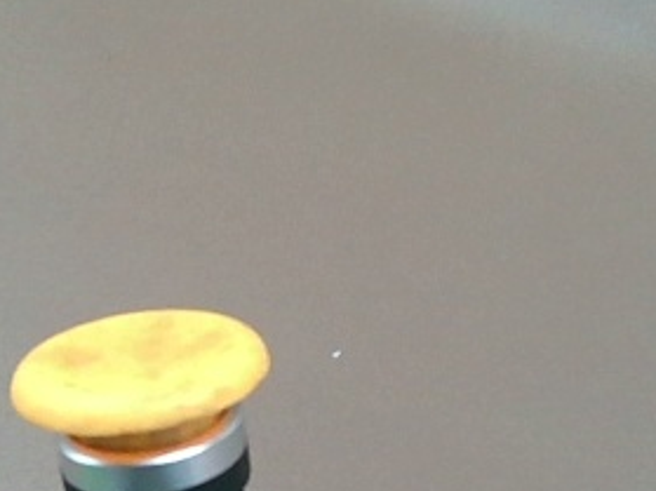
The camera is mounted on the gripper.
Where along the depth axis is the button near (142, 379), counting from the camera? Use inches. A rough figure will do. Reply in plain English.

Along the camera's viewing axis, the button near (142, 379) is 5 in out.

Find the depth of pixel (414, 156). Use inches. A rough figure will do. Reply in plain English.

From the viewpoint of this photo, pixel (414, 156) is 14 in away.

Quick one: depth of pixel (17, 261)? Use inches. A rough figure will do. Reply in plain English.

The distance from the camera to pixel (17, 261) is 12 in.

